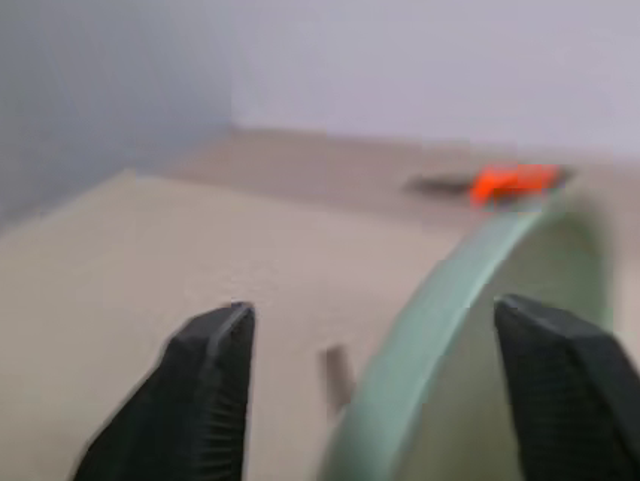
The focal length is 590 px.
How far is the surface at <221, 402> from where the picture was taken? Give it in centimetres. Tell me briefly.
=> The depth is 7.3 centimetres.
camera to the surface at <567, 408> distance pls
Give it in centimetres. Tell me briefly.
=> Depth: 7.3 centimetres.
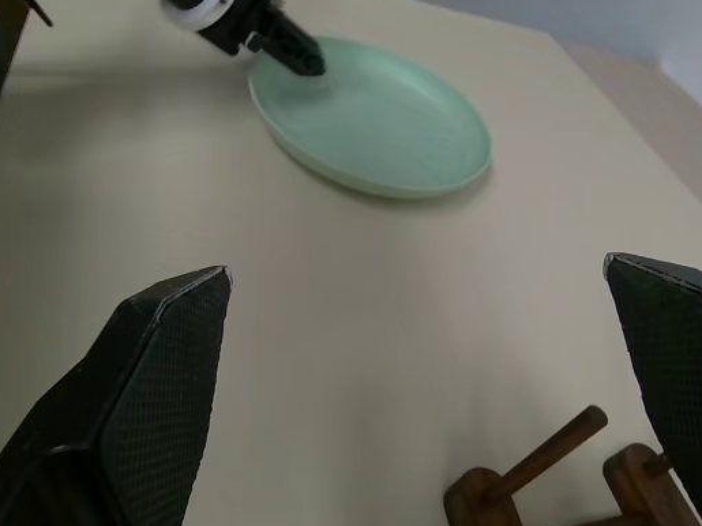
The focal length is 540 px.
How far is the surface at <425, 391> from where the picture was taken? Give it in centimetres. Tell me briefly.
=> The depth is 28.3 centimetres.
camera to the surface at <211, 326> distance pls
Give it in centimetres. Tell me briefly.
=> Depth: 9.2 centimetres.
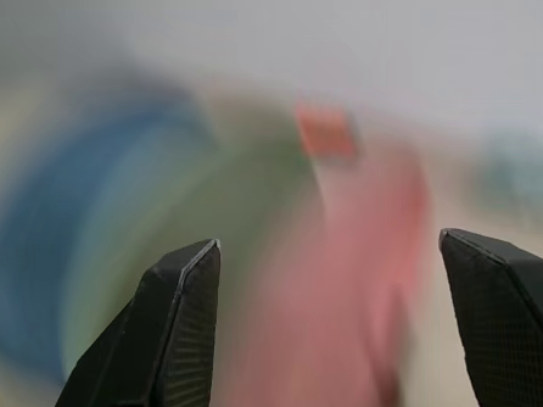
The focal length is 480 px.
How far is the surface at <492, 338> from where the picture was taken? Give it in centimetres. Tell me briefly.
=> The depth is 7.5 centimetres.
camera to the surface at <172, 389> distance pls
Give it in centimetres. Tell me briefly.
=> Depth: 6.4 centimetres.
